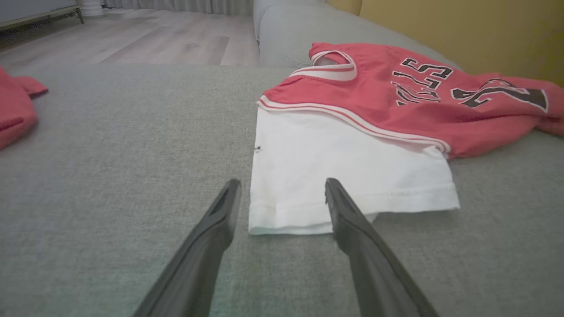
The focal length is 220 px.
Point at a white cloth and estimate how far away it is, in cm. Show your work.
Location: (392, 173)
Edge pixels: (252, 170), (454, 187)
Size in the image = √((454 - 252)² + (187 - 170)²) = 203 px
Physical size ≈ 12.8 cm
Depth = focal length · physical size / size in the image = 220 · 12.8 / 203 = 13.9 cm
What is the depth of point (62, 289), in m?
0.090
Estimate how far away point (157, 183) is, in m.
0.133
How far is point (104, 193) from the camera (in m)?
0.124
